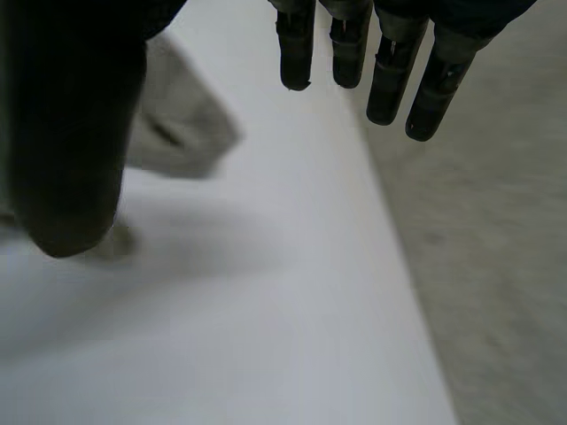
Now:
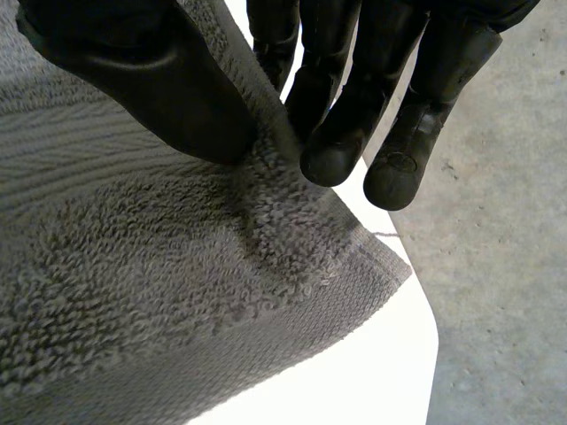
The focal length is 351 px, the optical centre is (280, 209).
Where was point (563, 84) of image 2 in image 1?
out of view
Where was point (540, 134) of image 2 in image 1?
out of view
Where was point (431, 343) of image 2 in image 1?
out of view
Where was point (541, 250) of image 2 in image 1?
out of view
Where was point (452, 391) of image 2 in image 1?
out of view
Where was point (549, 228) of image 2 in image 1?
out of view
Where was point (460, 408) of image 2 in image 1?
out of view
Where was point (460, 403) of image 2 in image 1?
out of view
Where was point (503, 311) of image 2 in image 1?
out of view
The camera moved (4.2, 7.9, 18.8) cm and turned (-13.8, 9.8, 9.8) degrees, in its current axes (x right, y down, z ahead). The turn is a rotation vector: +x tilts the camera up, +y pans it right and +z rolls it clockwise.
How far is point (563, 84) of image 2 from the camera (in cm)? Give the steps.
In image 1: out of view, so can't triangulate
Depth by eye ≈ 41.5 cm
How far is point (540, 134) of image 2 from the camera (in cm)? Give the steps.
In image 1: out of view, so can't triangulate
Depth by eye ≈ 43.7 cm
